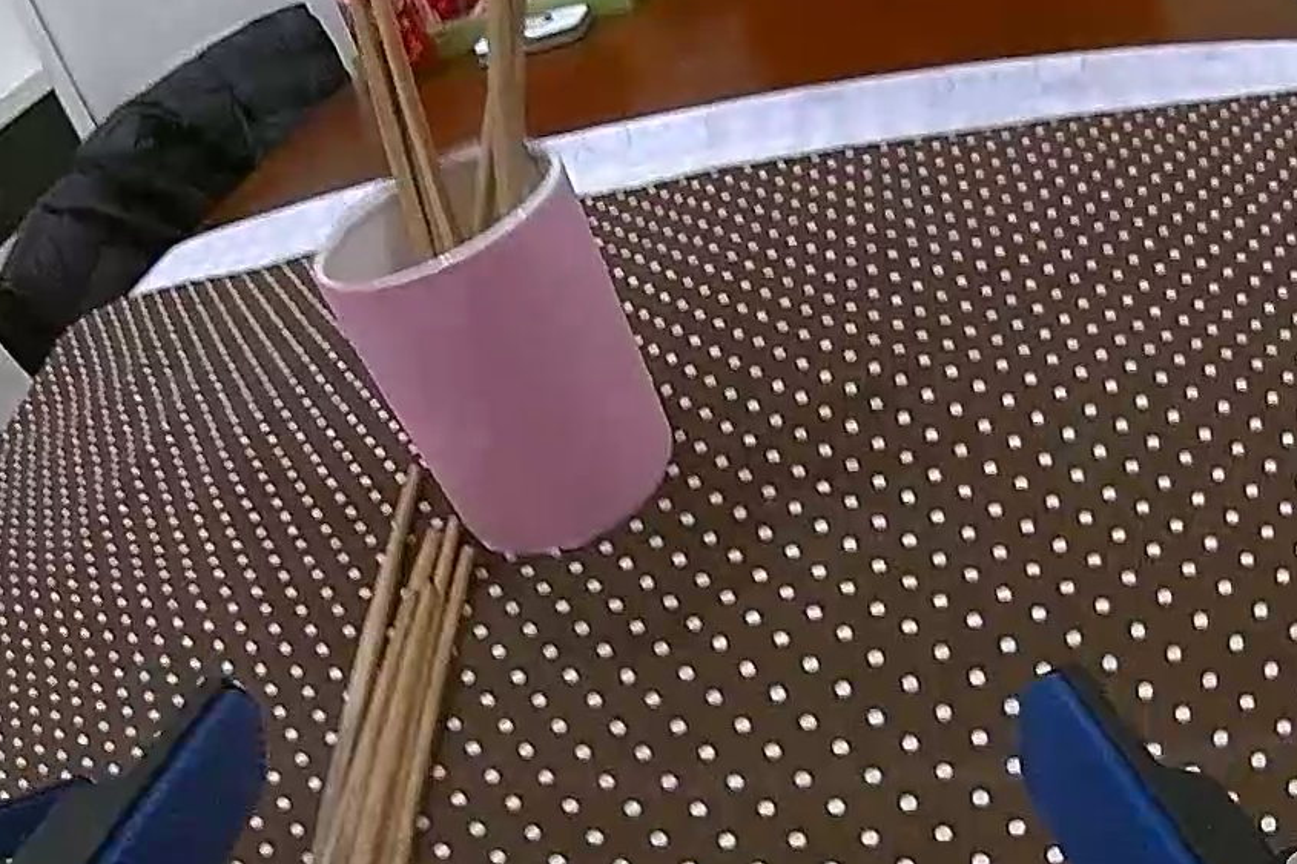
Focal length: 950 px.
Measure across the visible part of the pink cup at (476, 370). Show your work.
True size ≈ 7.5 cm
Edges: (393, 412), (618, 300)
Size in pixels = sqrt((618 - 393)^2 + (412 - 300)^2) = 251 px
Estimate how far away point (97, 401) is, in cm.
50.4
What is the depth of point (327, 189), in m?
0.635
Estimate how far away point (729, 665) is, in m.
0.246
